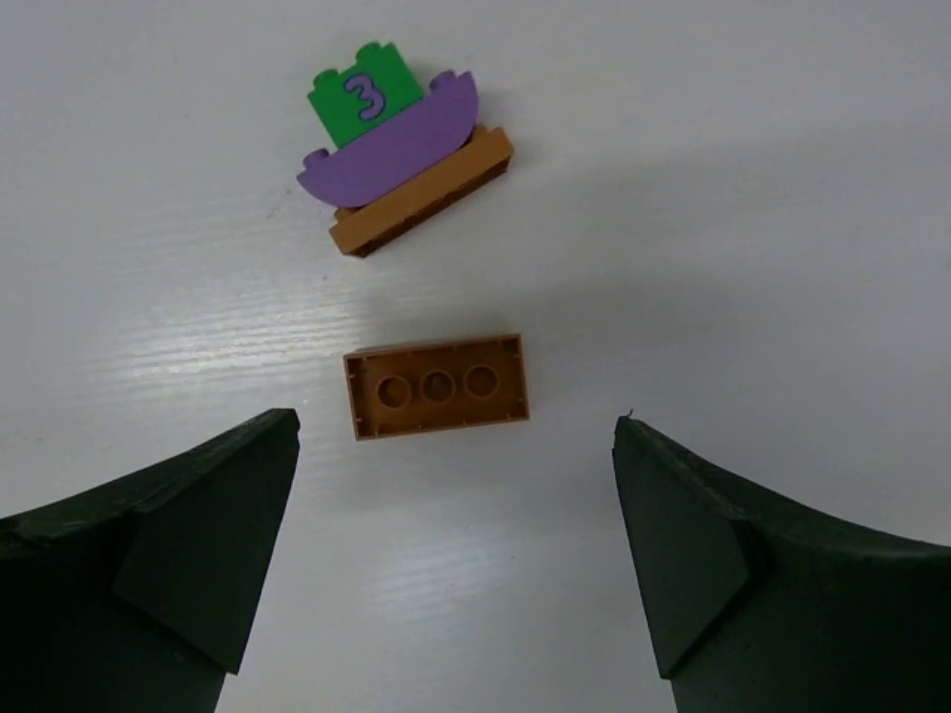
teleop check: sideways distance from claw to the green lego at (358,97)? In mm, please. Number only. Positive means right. -31
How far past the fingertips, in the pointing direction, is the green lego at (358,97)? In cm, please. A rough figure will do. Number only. 10
